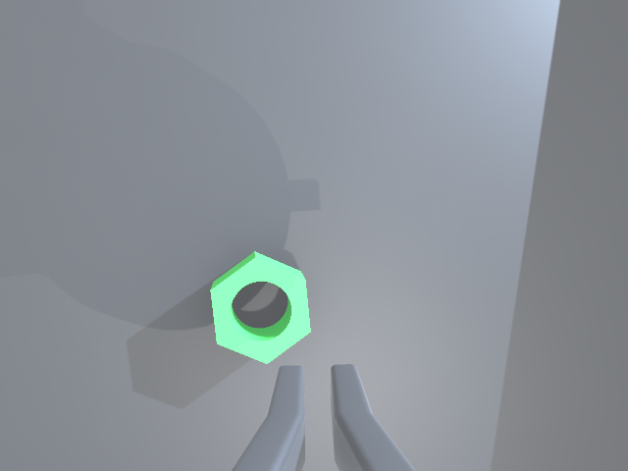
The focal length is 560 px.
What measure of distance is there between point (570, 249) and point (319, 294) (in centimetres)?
10.0

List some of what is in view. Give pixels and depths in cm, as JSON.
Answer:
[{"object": "nut", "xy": [270, 336], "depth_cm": 19.7}]

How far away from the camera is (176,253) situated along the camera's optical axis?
203mm

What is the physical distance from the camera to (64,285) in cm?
19.9

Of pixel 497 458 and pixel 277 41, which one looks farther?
pixel 497 458

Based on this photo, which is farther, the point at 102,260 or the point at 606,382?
the point at 606,382

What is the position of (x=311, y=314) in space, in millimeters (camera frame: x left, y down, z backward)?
(1, 30, -211)

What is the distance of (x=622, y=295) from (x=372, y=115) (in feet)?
0.41

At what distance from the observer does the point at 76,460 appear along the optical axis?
0.20m

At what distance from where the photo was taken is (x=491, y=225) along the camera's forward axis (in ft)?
0.71

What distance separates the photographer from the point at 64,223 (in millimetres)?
197

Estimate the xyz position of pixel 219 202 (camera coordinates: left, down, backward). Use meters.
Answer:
(0.034, -0.012, -0.203)

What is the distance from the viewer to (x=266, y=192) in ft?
0.67

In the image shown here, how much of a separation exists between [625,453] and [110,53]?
25.3 cm

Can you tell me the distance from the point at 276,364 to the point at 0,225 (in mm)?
109

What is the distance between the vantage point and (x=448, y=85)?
209 millimetres

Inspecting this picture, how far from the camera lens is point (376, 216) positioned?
8.28 inches
